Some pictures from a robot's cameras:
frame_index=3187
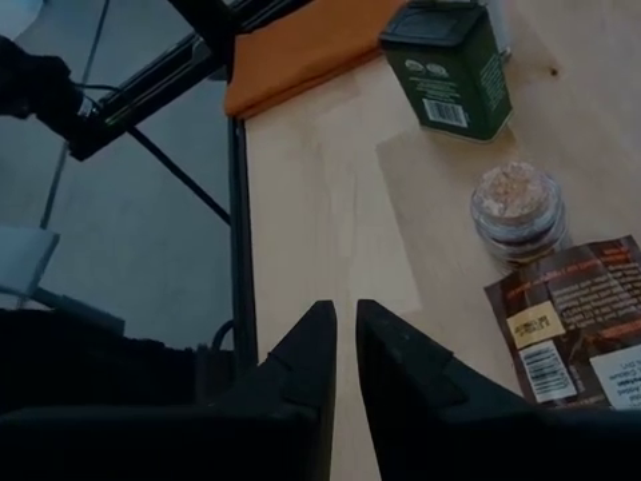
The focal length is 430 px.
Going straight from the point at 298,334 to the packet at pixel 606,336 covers 168 millimetres.
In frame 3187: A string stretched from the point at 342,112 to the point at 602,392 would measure 269 millimetres.
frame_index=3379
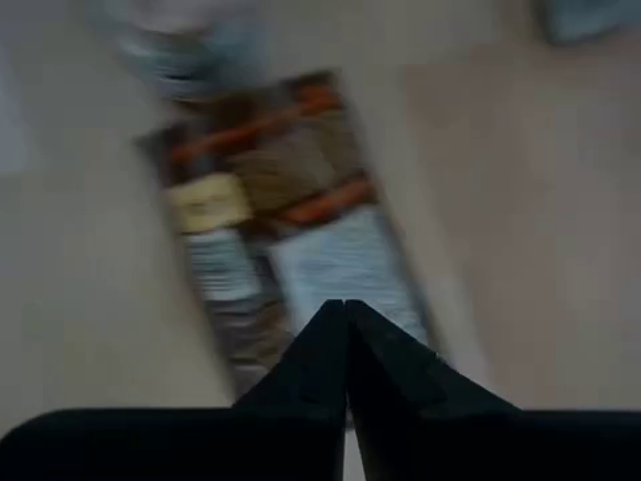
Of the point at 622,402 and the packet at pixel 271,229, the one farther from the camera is the point at 622,402.
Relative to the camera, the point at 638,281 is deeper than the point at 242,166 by 46 millimetres.
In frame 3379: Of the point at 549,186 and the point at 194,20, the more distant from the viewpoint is the point at 549,186.
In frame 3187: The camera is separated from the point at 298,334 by 82 millimetres.
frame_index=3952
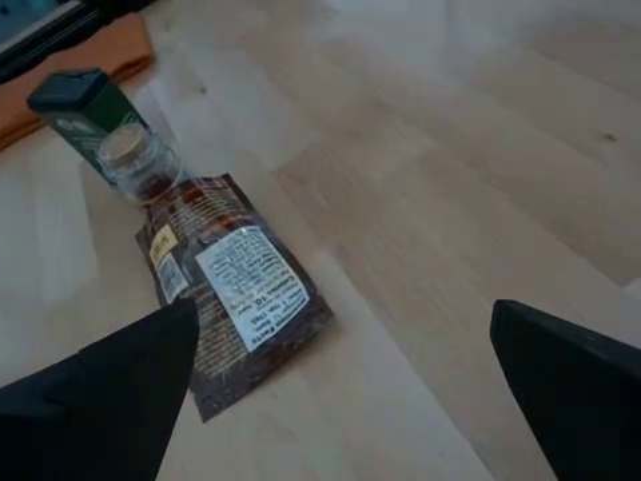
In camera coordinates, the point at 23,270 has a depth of 301 millimetres.
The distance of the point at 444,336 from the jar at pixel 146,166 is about 182 millimetres.
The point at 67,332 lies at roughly 255 millimetres from the camera.
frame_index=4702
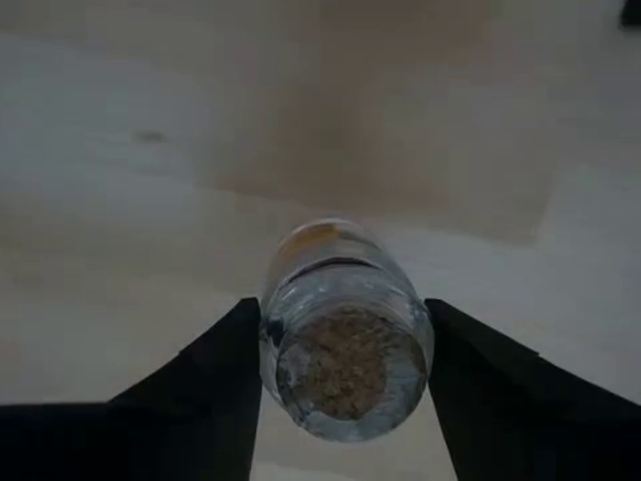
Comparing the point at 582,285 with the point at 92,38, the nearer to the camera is the point at 92,38.
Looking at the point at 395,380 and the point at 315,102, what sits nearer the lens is the point at 395,380.
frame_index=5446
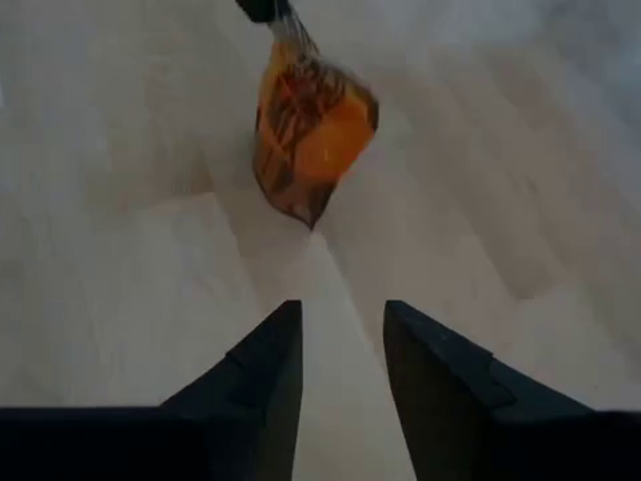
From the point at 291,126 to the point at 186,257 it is 78 millimetres.
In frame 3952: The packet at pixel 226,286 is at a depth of 227 millimetres.
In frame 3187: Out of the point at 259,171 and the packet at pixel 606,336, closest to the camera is the packet at pixel 606,336.
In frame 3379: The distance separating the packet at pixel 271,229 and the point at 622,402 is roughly 159 millimetres.
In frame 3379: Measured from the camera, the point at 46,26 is 143 millimetres away.
